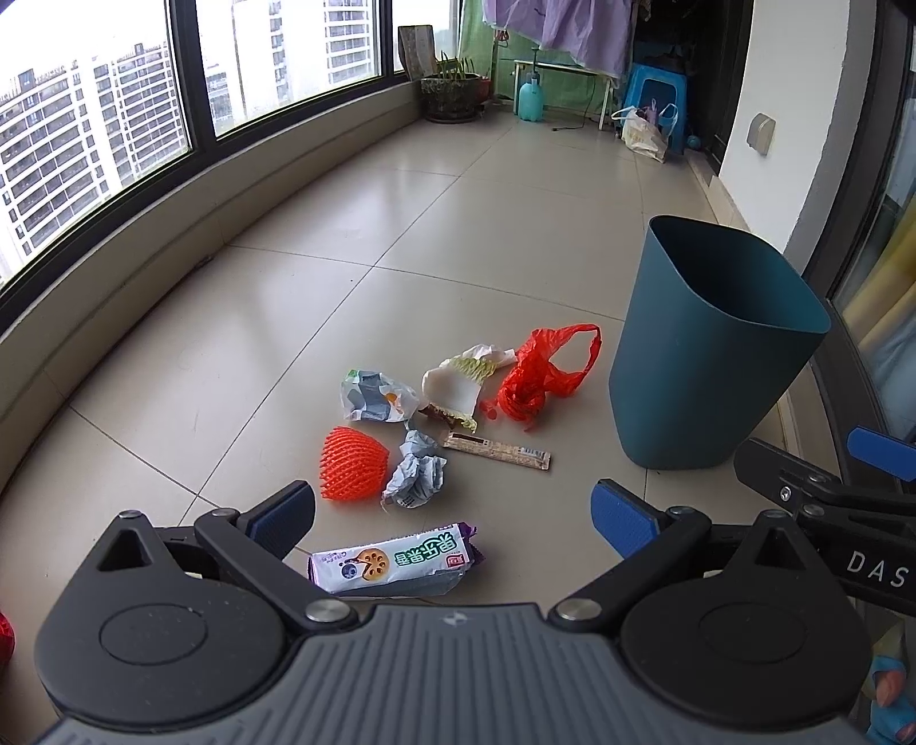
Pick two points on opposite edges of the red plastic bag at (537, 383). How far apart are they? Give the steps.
Actual size ≈ 16.9 cm
Edges: (513, 418), (578, 324)
Size in pixels = sqrt((578 - 513)^2 + (418 - 324)^2) = 114 px
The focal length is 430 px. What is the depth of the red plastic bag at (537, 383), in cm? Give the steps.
Depth = focal length * actual size / size in pixels = 430 * 16.9 / 114 = 63.7 cm
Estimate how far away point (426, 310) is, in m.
0.796
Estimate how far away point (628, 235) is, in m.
1.041
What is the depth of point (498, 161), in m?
1.402
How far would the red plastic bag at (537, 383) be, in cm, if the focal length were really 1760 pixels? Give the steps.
Depth = focal length * actual size / size in pixels = 1760 * 16.9 / 114 = 260.9 cm
